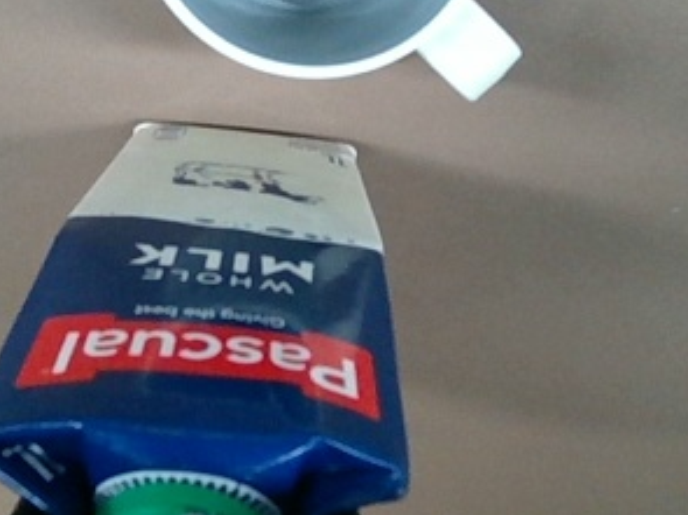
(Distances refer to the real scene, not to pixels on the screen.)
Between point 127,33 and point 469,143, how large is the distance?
0.398 feet

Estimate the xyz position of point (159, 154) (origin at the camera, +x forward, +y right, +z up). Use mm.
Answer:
(243, -50, 28)

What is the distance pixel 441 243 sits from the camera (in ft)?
1.062

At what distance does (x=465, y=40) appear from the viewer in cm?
22.1

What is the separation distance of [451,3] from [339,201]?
5.5cm

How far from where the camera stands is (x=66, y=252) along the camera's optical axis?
0.173 meters

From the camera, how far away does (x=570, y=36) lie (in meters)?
0.299

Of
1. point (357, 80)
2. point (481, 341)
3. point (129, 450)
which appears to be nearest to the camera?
point (129, 450)

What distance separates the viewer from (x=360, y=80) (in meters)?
0.301

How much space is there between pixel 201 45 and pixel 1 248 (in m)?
0.104

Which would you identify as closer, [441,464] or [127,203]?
[127,203]

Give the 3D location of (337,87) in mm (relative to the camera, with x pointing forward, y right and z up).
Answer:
(301, -3, 57)

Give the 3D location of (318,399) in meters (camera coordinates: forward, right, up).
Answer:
(0.139, -0.004, -0.021)

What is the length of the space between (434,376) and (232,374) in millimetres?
208

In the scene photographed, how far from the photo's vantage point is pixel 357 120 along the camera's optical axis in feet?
1.004

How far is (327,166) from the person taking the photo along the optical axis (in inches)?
10.42

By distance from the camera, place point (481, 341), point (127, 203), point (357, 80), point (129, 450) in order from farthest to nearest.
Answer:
1. point (481, 341)
2. point (357, 80)
3. point (127, 203)
4. point (129, 450)

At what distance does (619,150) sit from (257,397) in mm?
215

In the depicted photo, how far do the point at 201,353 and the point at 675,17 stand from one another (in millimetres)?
222

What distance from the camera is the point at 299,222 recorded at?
204 millimetres

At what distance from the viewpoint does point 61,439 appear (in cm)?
12.9

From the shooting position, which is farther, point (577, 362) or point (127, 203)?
point (577, 362)

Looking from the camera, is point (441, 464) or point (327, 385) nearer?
point (327, 385)
